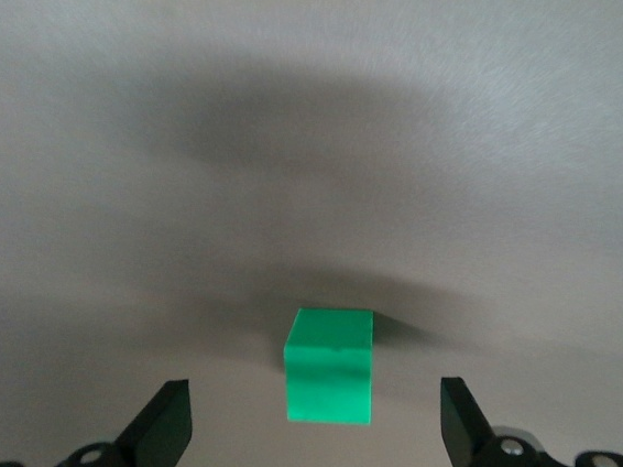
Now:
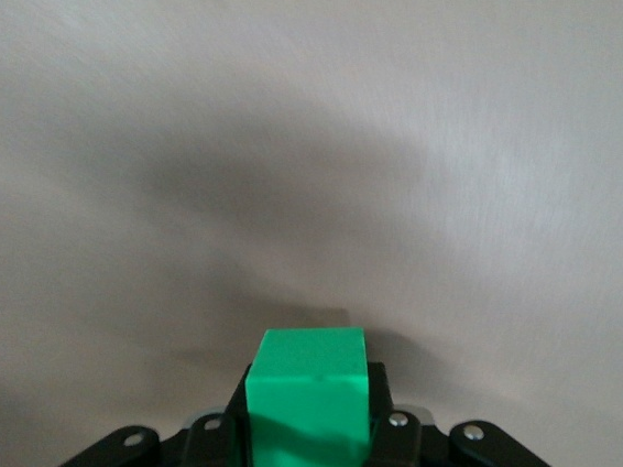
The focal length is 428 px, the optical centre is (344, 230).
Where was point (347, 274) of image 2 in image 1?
[333, 231]
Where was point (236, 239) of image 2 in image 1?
[232, 219]
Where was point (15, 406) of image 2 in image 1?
[96, 383]
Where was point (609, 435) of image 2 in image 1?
[591, 329]
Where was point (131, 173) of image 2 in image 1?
[133, 180]
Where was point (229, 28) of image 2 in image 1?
[182, 34]
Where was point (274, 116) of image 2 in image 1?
[239, 105]
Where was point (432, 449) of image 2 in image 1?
on the gripper
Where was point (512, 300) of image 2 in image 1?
[483, 227]
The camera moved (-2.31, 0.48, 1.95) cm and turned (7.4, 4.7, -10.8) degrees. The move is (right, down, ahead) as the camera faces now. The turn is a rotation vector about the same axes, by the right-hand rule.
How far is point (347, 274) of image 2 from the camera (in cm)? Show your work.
In image 1: (333, 231)
Lens distortion: small
With the camera's turn undone = (333, 231) rotated by (-7.4, -4.7, 10.8) degrees = (292, 281)
Parallax in x = 292 - 347 = -55 px
Pixels from centre = 292 - 344 = -52 px
Depth = (focal length · move right - pixels from centre · move ahead) / parallax = (428 · (-2.31) - (-52) · 1.95) / (-55) = (-988.68 - (-101.4)) / (-55) = -887.28 / (-55) = 16.1 cm
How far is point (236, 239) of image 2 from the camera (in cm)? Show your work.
In image 1: (232, 219)
Lens distortion: small
With the camera's turn undone = (232, 219) rotated by (-7.4, -4.7, 10.8) degrees = (192, 250)
Parallax in x = 192 - 236 = -44 px
Pixels from centre = 192 - 344 = -152 px
Depth = (focal length · move right - pixels from centre · move ahead) / parallax = (428 · (-2.31) - (-152) · 1.95) / (-44) = (-988.68 - (-296.4)) / (-44) = -692.28 / (-44) = 15.7 cm
